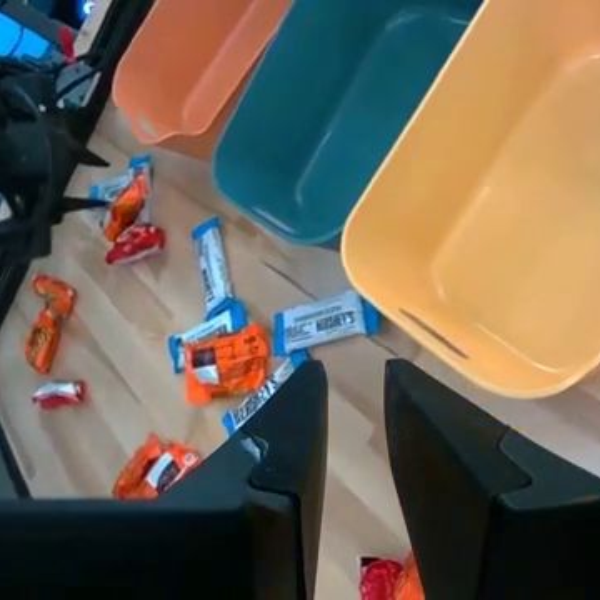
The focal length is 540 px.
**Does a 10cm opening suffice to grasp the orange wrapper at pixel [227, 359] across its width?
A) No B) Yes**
B) Yes

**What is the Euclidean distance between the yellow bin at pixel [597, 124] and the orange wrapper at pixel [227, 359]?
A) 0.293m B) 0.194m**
A) 0.293m

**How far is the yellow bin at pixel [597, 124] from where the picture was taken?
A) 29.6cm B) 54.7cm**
A) 29.6cm

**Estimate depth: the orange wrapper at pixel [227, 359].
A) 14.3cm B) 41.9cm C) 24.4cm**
B) 41.9cm

